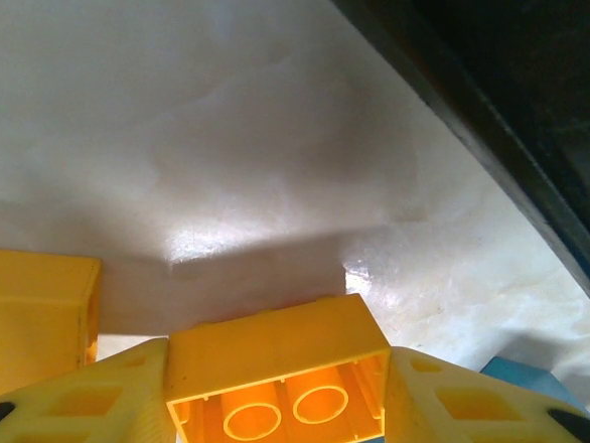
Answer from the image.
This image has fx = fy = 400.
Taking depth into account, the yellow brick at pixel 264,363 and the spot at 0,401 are 47 millimeters apart.
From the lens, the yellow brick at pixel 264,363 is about 82 millimeters away.
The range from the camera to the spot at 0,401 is 62 millimeters.
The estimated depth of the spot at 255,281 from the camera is 98 millimeters.
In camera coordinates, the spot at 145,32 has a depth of 66 millimeters.
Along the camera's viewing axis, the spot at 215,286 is 96 millimeters out.
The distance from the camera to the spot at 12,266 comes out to 76 millimeters.
